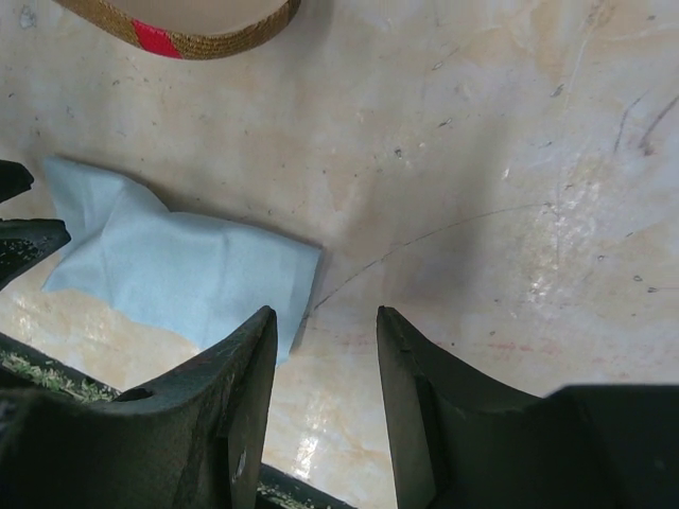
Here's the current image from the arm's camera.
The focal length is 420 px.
What forward advance puts the fingertips level with the brown plaid case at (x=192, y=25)?
1.1 in
how far from the light-blue cloth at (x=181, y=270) are the gripper tips right now
2.8 in
Gripper needs to go left or right to reach the brown plaid case?
left
